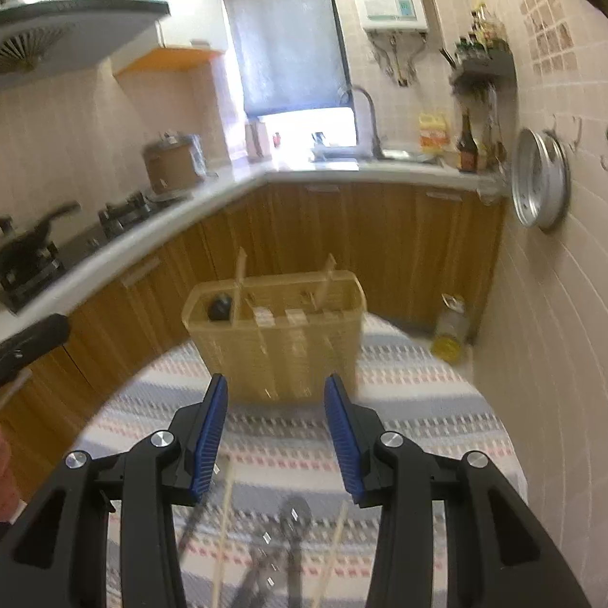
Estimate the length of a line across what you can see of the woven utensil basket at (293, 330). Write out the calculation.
True size ≈ 18.7 cm
Edge pixels: (182, 321), (360, 335)
Size in the image = √((360 − 182)² + (335 − 321)²) = 179 px
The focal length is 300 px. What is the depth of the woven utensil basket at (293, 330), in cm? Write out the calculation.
Depth = focal length × true size ÷ size in the image = 300 × 18.7 ÷ 179 = 31.3 cm
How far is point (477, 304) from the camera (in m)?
1.136
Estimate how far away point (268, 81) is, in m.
1.377
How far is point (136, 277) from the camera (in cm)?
74.8
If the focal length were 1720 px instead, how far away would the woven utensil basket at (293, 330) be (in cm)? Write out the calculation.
Depth = focal length × true size ÷ size in the image = 1720 × 18.7 ÷ 179 = 179.7 cm
